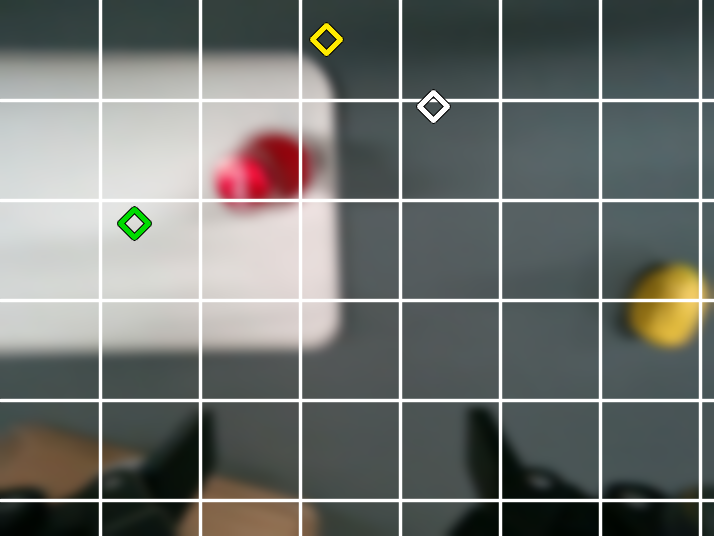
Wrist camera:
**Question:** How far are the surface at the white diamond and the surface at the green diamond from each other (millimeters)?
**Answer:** around 290 mm

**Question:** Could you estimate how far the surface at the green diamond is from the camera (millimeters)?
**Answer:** around 394 mm

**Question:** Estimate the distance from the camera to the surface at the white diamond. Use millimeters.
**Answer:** around 372 mm

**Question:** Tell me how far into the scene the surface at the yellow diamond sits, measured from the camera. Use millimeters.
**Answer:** around 353 mm

